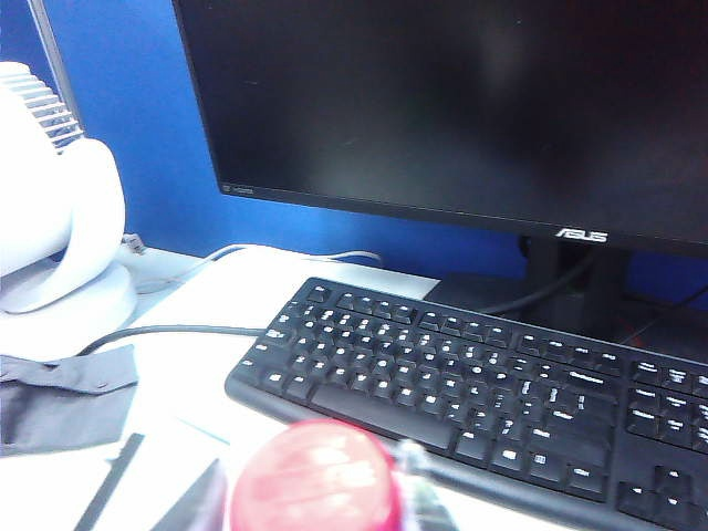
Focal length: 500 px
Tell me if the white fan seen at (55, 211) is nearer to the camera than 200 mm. no
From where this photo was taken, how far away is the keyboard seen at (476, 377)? ~383 mm
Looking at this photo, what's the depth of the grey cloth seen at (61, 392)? ~415 mm
